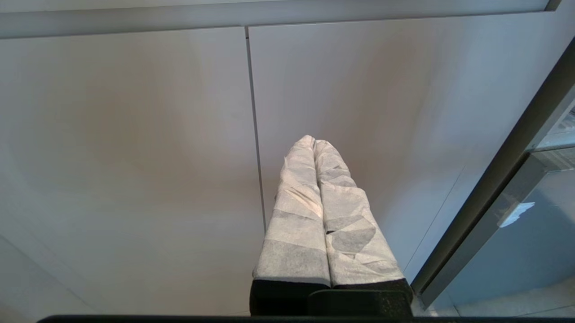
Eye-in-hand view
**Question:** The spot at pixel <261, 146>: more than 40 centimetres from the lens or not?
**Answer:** yep

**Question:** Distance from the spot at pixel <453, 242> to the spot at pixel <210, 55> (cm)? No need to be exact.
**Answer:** 83 centimetres

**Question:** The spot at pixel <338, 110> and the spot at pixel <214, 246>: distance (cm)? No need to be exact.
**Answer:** 44 centimetres

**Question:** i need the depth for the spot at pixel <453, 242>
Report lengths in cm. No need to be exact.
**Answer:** 84 centimetres

